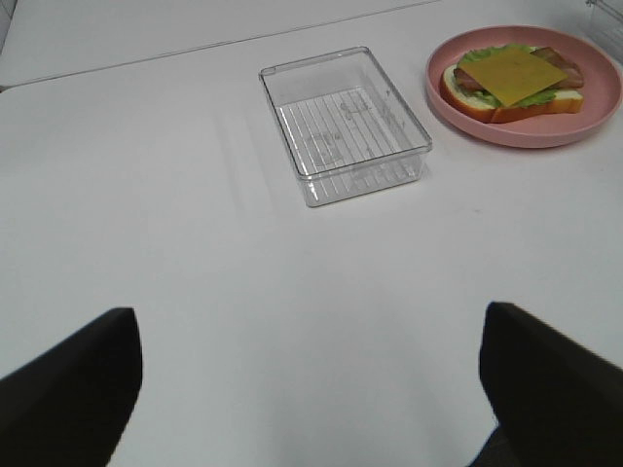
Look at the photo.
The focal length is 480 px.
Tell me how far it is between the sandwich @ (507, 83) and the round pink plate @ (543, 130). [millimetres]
About 65mm
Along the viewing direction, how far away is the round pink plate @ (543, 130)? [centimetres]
About 52.0cm
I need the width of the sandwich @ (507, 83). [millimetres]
About 154mm
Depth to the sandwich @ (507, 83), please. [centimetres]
About 53.3cm
